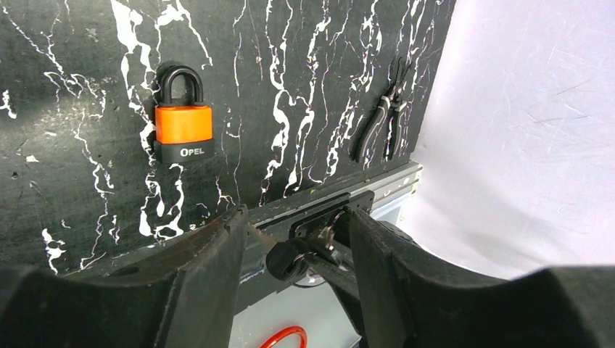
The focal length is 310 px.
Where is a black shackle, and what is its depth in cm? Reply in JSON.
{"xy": [178, 70], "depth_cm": 22.8}
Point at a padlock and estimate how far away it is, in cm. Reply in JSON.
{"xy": [184, 143], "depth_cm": 24.1}
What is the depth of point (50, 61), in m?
0.183
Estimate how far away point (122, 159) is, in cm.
23.4
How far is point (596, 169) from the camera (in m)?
0.470
